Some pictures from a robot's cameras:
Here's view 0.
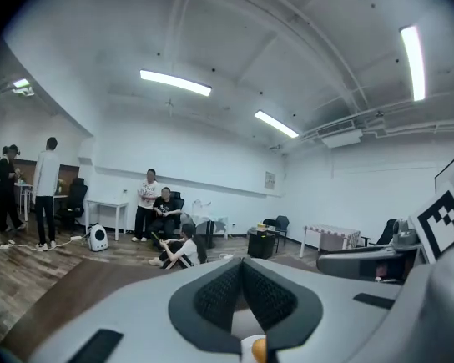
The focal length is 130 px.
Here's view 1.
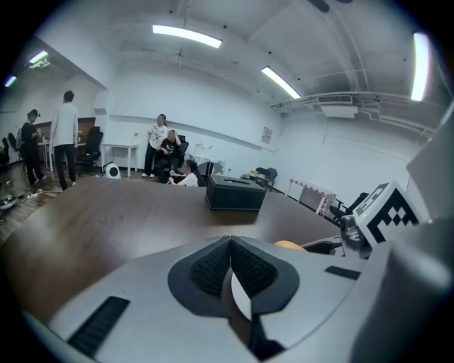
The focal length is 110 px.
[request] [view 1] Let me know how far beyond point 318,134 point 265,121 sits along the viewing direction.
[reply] It's 0.93 metres farther away.
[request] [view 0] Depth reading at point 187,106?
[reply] It's about 3.17 metres away.
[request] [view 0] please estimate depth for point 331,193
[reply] Roughly 2.93 metres from the viewpoint.
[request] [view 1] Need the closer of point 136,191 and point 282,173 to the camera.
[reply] That would be point 136,191.
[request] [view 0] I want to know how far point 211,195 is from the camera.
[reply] Depth: 3.68 metres.
